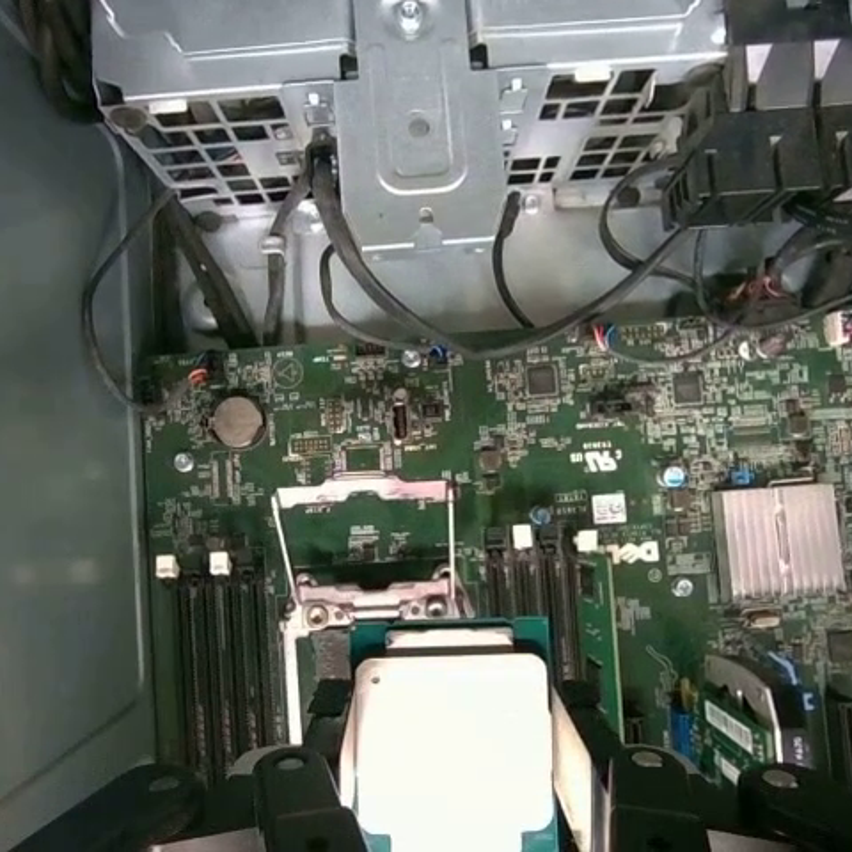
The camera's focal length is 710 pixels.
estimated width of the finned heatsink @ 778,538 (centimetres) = 4.6
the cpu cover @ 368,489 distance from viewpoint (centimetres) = 28.1
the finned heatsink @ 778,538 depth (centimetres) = 26.9
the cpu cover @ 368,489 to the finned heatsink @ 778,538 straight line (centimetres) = 16.0
